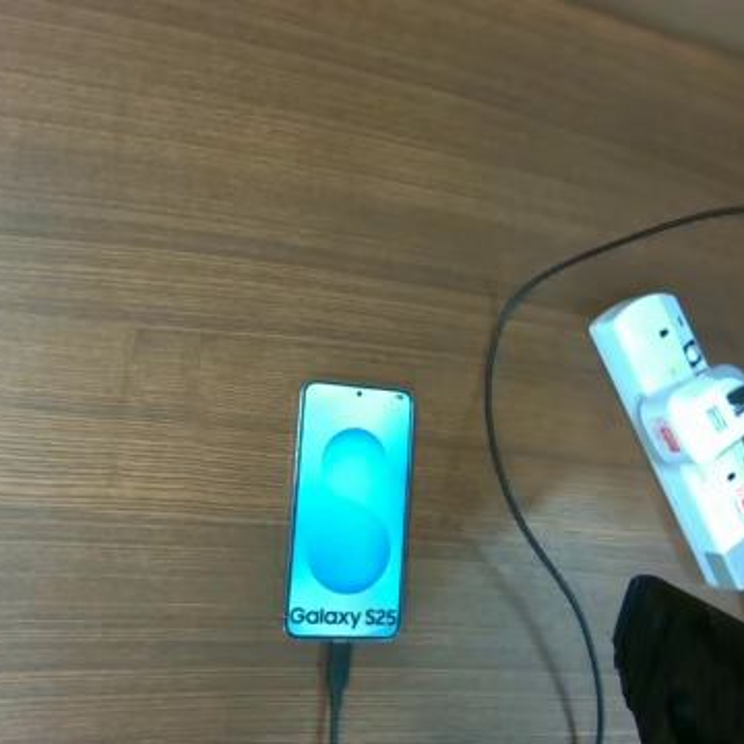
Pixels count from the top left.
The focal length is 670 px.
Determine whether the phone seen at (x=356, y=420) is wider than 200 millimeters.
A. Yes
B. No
B. No
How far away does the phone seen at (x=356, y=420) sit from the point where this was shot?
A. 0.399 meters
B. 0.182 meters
A. 0.399 meters
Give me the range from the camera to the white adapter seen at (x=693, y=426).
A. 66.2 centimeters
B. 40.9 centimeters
B. 40.9 centimeters
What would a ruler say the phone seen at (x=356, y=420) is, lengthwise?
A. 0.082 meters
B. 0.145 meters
B. 0.145 meters
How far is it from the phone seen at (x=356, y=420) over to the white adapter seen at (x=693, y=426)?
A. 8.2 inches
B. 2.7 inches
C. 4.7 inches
A. 8.2 inches
